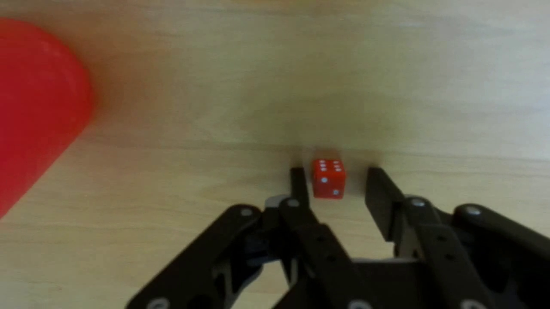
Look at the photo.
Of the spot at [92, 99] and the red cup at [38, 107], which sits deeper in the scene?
The spot at [92, 99]
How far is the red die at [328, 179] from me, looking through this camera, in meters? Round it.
0.16 meters
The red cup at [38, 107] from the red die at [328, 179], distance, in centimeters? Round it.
12 centimeters
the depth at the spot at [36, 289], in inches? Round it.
9 inches
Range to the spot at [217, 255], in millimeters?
95 millimeters
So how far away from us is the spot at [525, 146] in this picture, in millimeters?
163 millimeters
